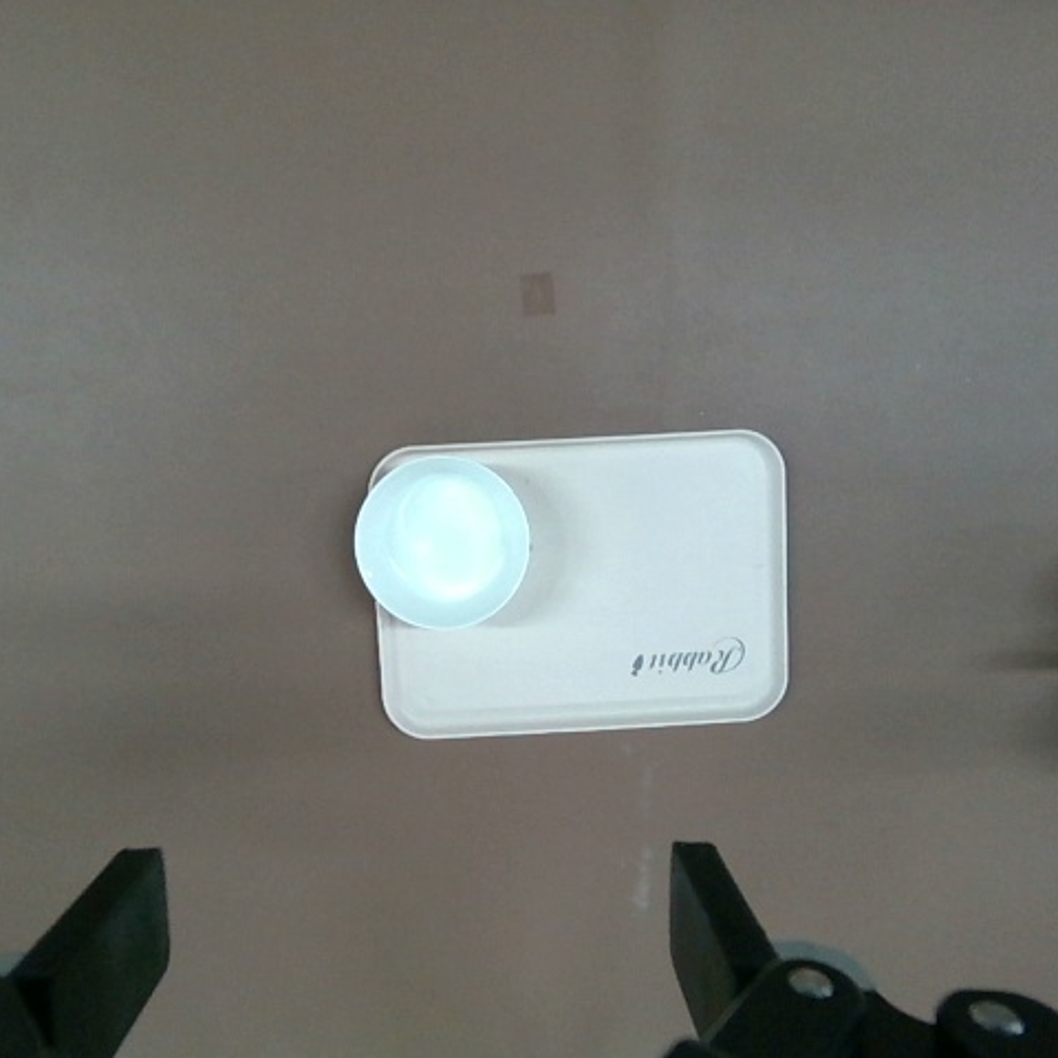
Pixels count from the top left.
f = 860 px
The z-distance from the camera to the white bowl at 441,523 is 61.4 cm.
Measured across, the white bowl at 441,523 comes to 12.0 cm.
